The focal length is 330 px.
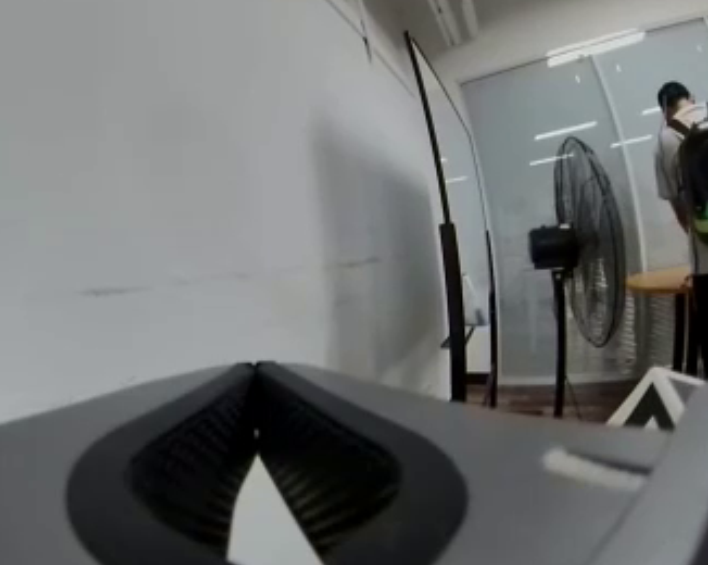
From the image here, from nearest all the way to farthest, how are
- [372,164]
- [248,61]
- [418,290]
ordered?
[248,61] < [372,164] < [418,290]

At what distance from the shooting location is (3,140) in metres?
0.21

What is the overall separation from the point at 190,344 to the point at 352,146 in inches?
34.64

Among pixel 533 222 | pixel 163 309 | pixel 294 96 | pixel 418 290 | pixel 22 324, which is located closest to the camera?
pixel 22 324

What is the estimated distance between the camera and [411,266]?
1589mm

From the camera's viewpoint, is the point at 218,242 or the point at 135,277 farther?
the point at 218,242

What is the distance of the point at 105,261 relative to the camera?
1.158ft

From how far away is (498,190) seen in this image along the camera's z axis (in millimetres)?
2566

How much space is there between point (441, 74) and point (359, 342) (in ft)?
8.22

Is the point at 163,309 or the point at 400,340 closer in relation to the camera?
the point at 163,309

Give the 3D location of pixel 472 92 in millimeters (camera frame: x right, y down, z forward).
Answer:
(1063, -1482, 2483)

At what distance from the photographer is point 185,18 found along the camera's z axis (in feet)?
1.47

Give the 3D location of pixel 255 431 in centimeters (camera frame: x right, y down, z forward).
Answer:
(-3.2, 5.5, 11.3)

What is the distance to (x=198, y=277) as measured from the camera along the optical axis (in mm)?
503

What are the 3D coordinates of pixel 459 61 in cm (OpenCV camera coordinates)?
(100.0, -175.6, 243.6)

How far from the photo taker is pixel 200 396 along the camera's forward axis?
3.38 inches

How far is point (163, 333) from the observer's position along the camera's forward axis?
1.454ft

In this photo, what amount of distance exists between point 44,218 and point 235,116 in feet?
1.44

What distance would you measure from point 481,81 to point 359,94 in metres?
1.83

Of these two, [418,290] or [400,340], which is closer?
[400,340]

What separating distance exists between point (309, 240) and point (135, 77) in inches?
21.43

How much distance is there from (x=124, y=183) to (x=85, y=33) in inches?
10.03

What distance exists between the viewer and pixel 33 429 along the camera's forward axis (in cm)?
5.2
